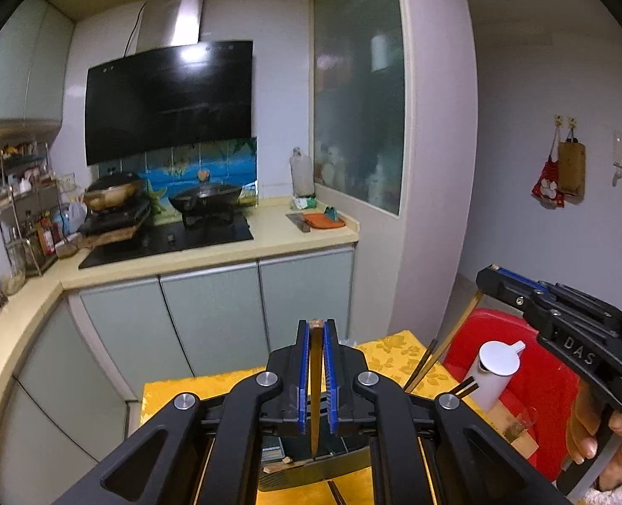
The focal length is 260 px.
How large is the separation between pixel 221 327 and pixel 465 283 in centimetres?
209.6

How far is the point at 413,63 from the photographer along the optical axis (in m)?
0.55

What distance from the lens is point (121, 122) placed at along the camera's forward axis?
855mm

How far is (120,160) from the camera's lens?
40.20 inches

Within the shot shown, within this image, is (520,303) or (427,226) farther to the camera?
(427,226)

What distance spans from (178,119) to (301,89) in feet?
2.19

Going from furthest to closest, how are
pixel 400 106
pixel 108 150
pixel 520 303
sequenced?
pixel 108 150, pixel 400 106, pixel 520 303

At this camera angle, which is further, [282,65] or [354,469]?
[282,65]

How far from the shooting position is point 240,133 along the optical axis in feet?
3.64

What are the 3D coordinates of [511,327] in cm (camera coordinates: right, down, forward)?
(64.2, 22.9, 62.7)

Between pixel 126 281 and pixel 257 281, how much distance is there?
1.626 ft

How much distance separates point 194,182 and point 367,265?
0.95 meters

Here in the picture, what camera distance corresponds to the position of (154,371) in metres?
0.92

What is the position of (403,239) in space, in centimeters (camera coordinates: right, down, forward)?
(28.1, -4.1, 75.6)

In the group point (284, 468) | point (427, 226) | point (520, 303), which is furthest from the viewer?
point (427, 226)

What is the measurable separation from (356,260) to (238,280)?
472 mm

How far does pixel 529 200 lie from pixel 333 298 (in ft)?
5.26

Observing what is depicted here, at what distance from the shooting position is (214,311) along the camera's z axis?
922mm

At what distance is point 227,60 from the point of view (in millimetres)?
932

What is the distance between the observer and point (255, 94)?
1.16 metres

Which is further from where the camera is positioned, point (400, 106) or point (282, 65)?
point (282, 65)

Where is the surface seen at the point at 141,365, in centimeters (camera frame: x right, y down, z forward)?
(-74.4, 48.3, 88.4)

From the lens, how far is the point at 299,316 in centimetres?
107.8
